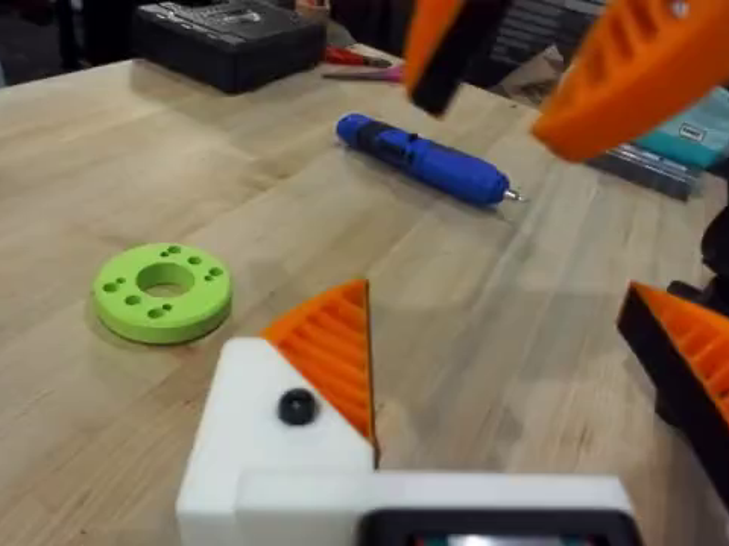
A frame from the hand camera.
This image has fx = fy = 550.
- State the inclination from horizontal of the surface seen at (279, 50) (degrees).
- 83 deg
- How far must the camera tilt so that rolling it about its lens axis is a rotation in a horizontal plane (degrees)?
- 53 deg
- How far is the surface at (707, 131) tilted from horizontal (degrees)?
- 38 deg
